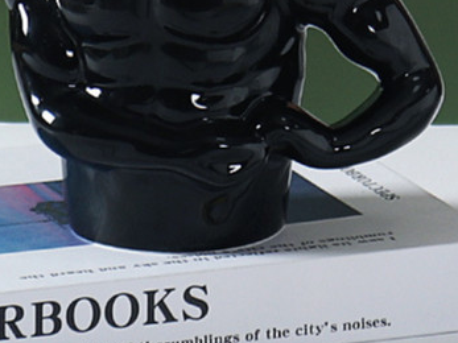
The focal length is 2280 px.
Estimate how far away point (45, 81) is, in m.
0.75
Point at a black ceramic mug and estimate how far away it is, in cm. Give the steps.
Pixel: (199, 60)
Edges: (13, 20), (437, 103)
Size in the image = sqrt((437 - 13)^2 + (103 - 20)^2) = 432 px
Real size ≈ 14.1 cm
Distance from the camera = focal length * real size / size in the image = 2280 * 14.1 / 432 = 74.4 cm
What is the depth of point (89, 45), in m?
0.73
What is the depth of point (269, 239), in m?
0.76
